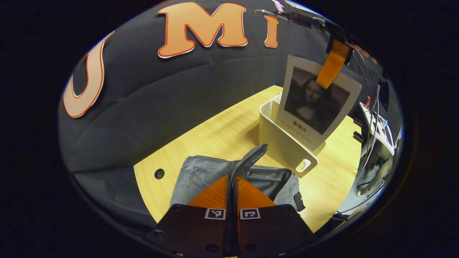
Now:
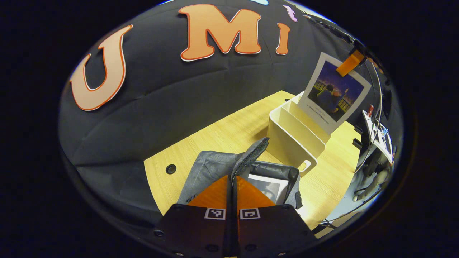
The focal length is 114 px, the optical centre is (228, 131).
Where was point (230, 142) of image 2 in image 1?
[220, 142]
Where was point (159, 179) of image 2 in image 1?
[148, 184]
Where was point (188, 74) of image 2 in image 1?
[167, 71]
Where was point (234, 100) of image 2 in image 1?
[222, 97]
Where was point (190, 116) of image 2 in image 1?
[175, 117]
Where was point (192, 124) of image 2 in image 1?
[178, 125]
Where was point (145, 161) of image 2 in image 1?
[134, 166]
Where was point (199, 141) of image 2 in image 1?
[187, 143]
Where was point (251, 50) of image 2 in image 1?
[237, 42]
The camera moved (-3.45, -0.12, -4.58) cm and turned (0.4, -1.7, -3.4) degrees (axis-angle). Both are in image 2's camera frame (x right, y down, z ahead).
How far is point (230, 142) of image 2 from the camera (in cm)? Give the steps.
Same point in image 1: (220, 142)
Lens distortion: small
With the camera's turn undone = (220, 142) rotated by (-0.4, 1.7, 3.4) degrees = (223, 142)
Parallax in x = 223 - 230 = -7 px, too small to triangulate
Estimated depth ≈ 53.8 cm
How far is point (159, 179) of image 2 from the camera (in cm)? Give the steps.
Same point in image 1: (148, 184)
Lens distortion: too large to triangulate
Estimated depth ≈ 41.4 cm
